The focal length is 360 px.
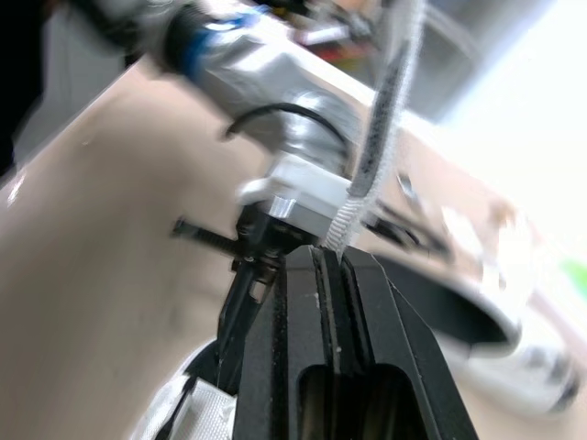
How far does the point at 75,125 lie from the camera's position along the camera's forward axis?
27.9 cm

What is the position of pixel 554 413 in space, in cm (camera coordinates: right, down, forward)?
(25.4, 18.8, 35.0)

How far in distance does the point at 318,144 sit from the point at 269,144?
0.038 m

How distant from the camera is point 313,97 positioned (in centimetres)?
23.4

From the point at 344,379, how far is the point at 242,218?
156mm

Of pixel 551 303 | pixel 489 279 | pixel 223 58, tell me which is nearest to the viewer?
pixel 223 58

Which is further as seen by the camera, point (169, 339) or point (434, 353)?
point (169, 339)

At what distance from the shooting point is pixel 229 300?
0.614ft

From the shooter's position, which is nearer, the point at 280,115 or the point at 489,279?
the point at 280,115

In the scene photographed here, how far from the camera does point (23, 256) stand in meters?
0.198

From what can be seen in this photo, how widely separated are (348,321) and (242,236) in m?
0.145

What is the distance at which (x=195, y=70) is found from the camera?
9.44 inches

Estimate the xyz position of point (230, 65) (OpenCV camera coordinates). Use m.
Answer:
(-0.042, -0.100, 0.226)

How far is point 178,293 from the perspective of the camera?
8.98 inches

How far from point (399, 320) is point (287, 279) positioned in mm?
23

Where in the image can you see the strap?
(382,118)

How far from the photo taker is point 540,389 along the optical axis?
0.311 metres

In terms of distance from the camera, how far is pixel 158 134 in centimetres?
31.8
